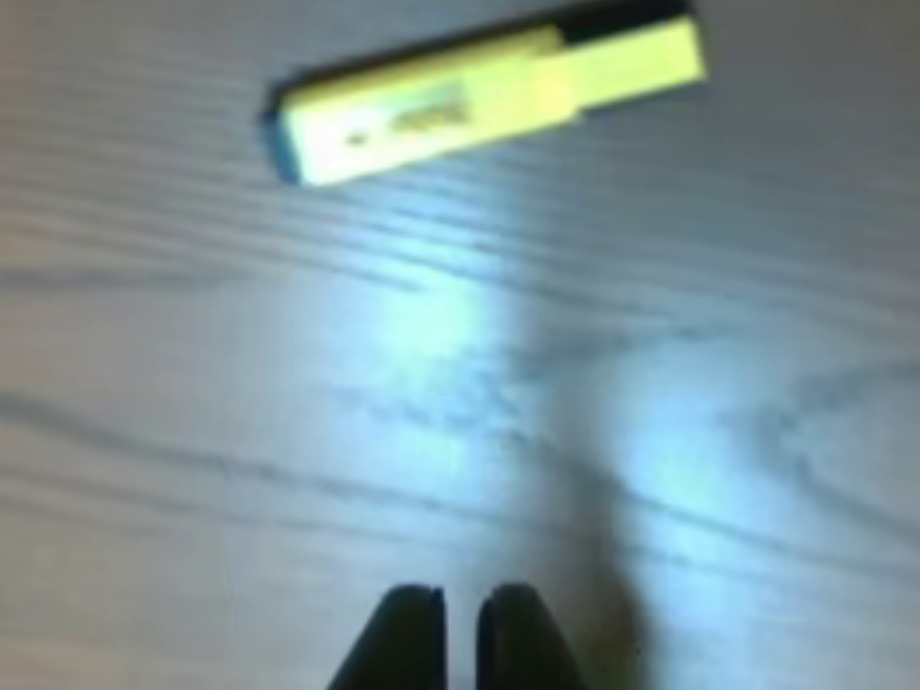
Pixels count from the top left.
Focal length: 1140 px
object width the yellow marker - 2.6 centimeters
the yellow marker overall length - 11.1 centimeters
